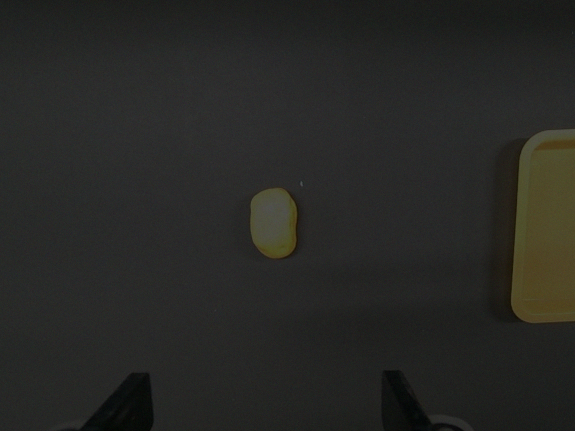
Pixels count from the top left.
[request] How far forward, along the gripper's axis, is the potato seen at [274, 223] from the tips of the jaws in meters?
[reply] ~0.343 metres
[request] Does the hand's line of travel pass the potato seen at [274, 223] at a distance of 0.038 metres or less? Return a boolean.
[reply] false
